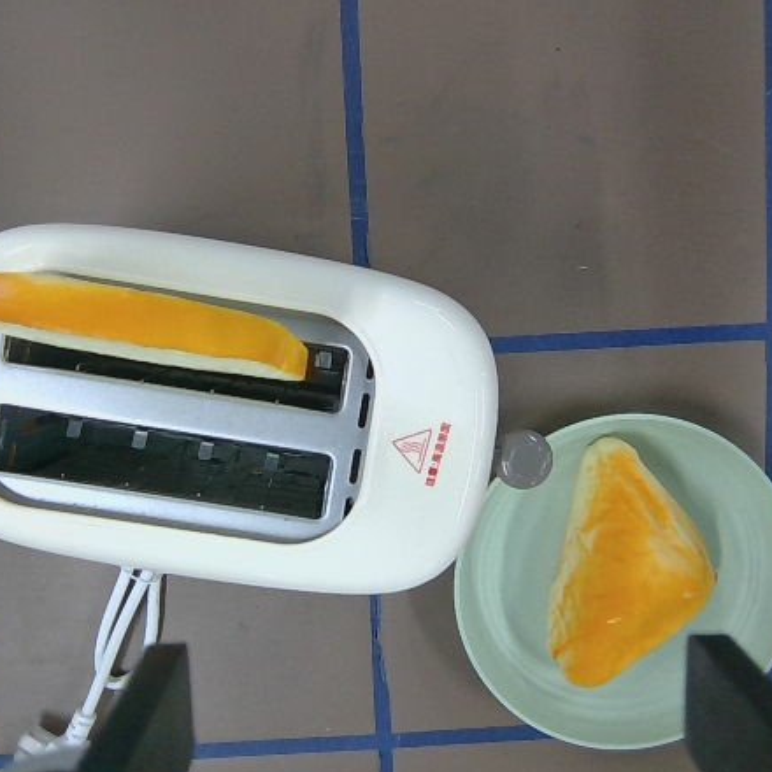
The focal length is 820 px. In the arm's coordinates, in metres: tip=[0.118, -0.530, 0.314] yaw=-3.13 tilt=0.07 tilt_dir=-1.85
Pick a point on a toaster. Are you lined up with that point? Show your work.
Toaster: pixel (211, 406)
Spot straight below the gripper: (397, 494)
Gap right in the image ≈ -0.071 m
Gap up in the image ≈ 0.036 m
Image right, in the arm's axes = (cos(yaw), sin(yaw)) = (cos(-3.13), sin(-3.13)) = (-1.000, -0.012)
Image up, in the arm's axes = (-sin(yaw), cos(yaw)) = (0.012, -1.000)
Move = gap right * image right + gap up * image up = -0.071 * (-1.000, -0.012) + 0.036 * (0.012, -1.000) = (0.071, -0.035) m
Goal = tip + move = (0.118, -0.530) + (0.071, -0.035) = (0.189, -0.565) m
Length of the move = sqrt(0.071^2 + (-0.035)^2) = 0.079 m
Lined up (within 0.02 m)? 0.079 >= 0.02, so no
